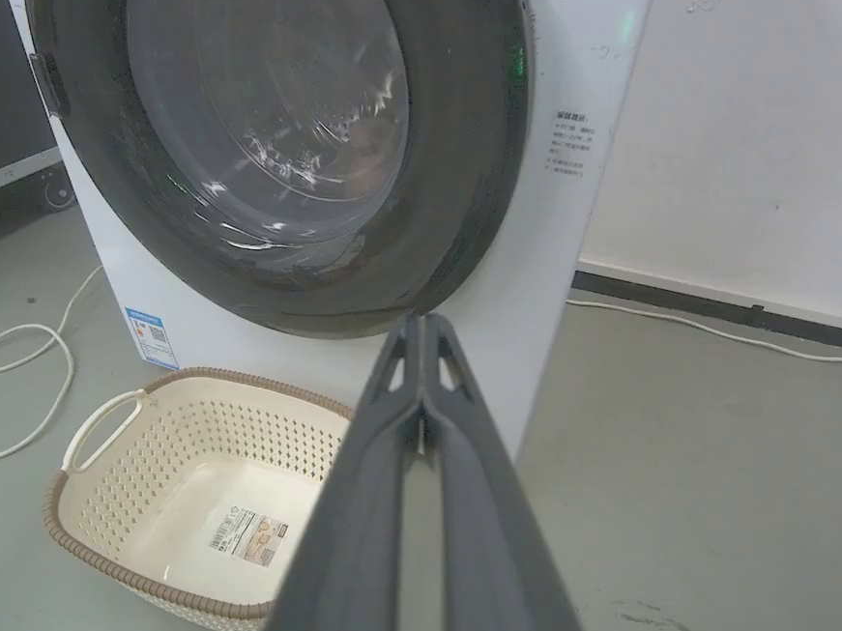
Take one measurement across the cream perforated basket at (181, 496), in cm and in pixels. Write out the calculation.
Real size ≈ 25.5 cm
Edges: (140, 596), (234, 373)
Size in pixels = √((234 − 140)² + (596 − 373)²) = 242 px
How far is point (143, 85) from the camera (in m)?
0.48
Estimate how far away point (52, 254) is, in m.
1.08
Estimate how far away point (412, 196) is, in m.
0.38
